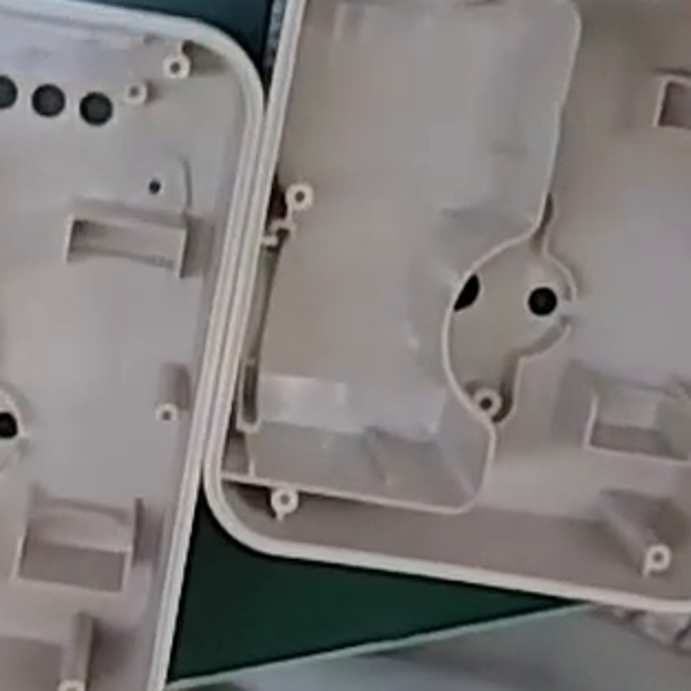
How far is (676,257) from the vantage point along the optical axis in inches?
11.33

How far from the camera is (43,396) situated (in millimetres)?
278

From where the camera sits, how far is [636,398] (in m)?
0.294

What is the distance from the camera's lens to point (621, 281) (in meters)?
0.289

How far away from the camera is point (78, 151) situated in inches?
10.65

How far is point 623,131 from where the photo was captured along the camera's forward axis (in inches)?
11.07

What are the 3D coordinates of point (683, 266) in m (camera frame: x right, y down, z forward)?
(0.065, -0.016, 0.288)

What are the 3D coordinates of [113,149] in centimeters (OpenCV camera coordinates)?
(-4.4, -3.7, 27.1)

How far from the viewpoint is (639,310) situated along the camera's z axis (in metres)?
0.290

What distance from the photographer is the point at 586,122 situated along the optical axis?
0.280m

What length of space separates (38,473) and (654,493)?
0.120m

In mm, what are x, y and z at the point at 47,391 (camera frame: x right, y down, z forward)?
(-57, 9, 278)

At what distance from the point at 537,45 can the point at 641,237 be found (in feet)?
0.139

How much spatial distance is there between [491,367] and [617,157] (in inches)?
1.84

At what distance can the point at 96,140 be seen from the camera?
0.270 meters
